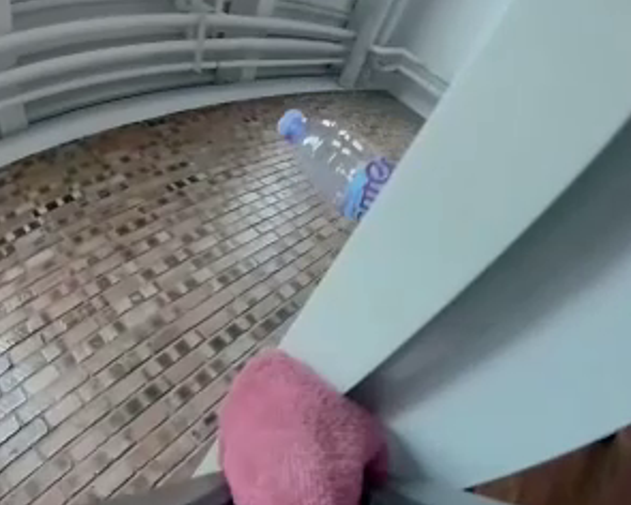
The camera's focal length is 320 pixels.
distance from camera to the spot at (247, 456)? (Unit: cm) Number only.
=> 8.0
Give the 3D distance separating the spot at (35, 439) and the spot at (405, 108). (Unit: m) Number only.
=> 4.027
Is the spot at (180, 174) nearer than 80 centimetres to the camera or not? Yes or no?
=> no
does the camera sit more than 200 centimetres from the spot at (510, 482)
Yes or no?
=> no
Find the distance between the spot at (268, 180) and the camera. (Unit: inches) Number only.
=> 67.1
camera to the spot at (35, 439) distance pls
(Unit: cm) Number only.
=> 61.1
